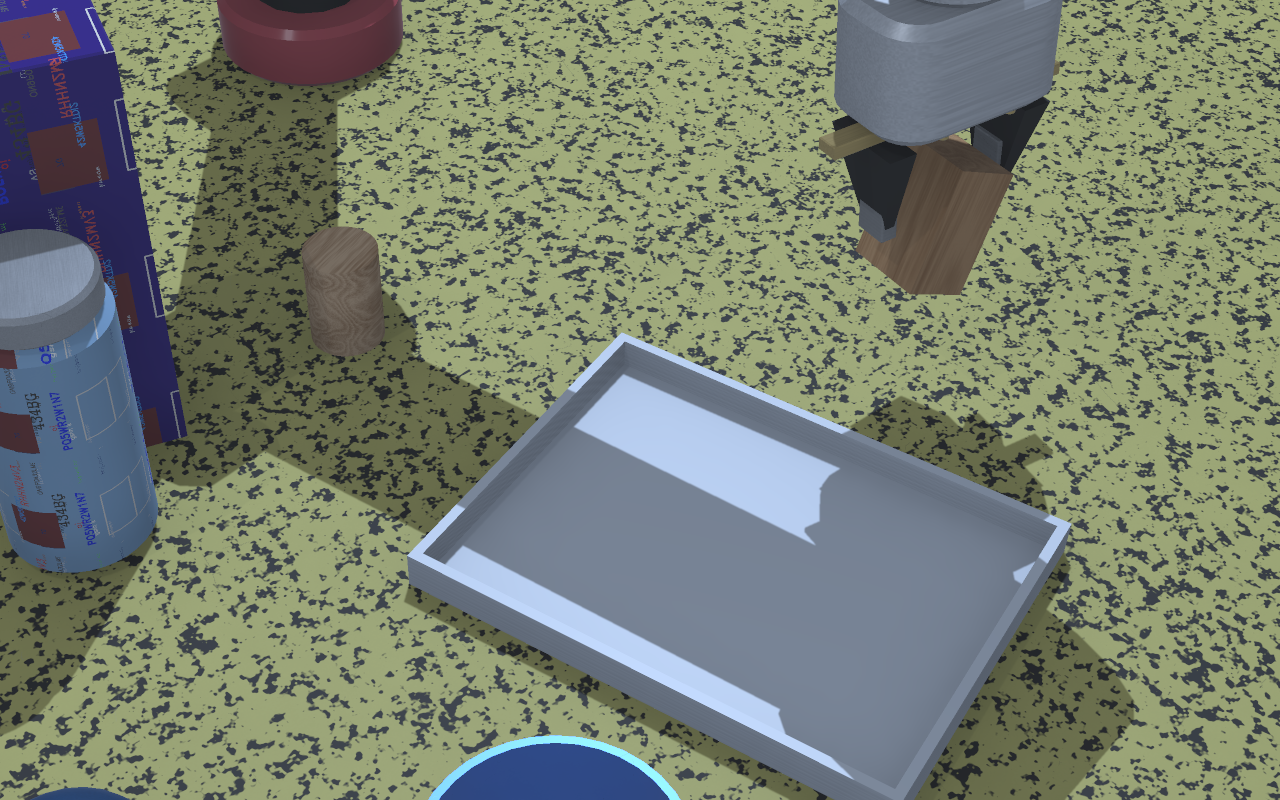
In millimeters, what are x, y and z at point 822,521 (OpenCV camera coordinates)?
(77, 51, 783)

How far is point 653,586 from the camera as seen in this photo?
0.75 meters

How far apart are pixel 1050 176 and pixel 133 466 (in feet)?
1.64

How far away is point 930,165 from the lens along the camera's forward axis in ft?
2.53

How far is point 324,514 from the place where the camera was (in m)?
0.78

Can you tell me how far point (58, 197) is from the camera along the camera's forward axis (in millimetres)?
708

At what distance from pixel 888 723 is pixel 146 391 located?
337 mm

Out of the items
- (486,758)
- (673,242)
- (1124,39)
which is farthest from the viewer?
(1124,39)

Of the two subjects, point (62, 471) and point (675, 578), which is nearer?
point (62, 471)

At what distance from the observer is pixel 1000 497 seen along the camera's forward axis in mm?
777

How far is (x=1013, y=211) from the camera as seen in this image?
95.0cm

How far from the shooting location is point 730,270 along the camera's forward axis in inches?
35.76

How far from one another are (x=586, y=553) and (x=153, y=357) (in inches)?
7.80

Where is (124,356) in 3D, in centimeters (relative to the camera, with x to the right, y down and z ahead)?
(-19.7, -1.7, 71.1)

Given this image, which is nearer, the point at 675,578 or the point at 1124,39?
the point at 675,578

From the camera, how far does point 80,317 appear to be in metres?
0.67

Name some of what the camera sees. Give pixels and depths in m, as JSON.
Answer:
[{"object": "cylinder", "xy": [344, 290], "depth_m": 0.828}, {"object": "tray", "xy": [747, 569], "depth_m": 0.762}]

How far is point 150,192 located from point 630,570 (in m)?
0.35
